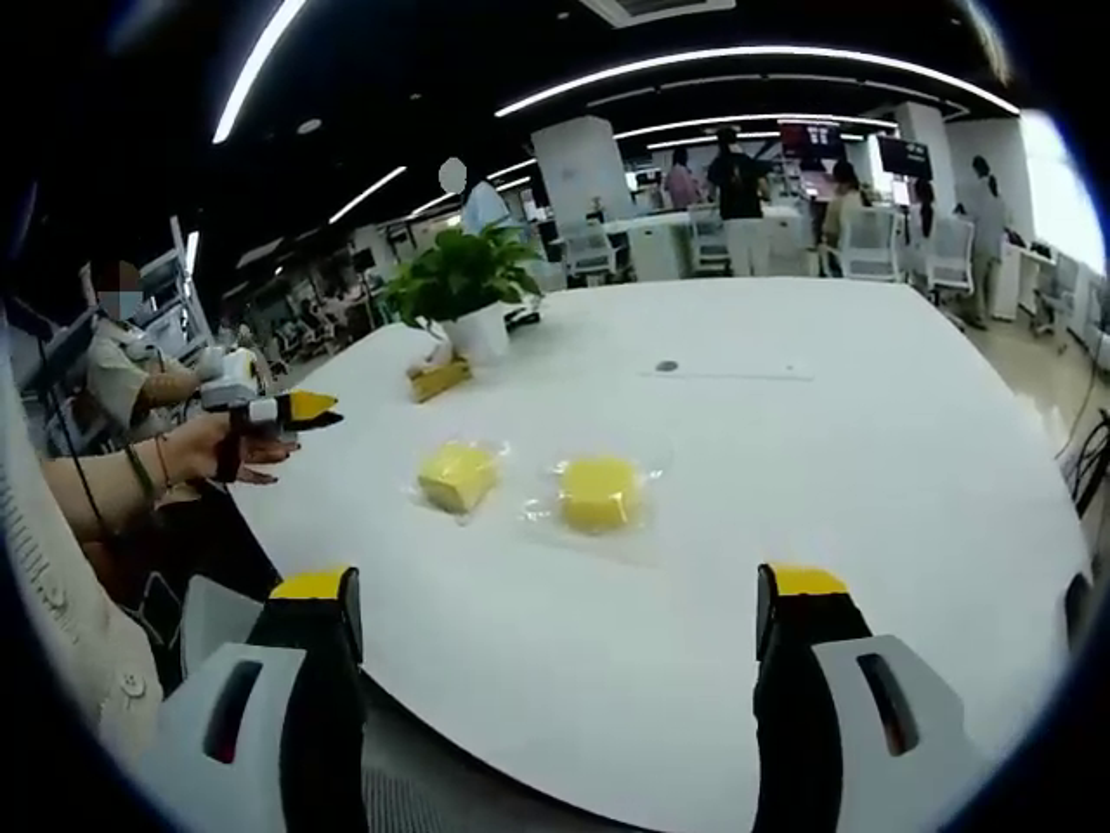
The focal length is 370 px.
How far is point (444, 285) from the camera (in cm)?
73.2
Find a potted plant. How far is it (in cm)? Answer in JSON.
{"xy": [457, 285], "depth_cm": 69.0}
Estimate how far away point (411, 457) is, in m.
0.582
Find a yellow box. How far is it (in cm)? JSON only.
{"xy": [599, 485], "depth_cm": 36.4}
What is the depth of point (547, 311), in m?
1.117
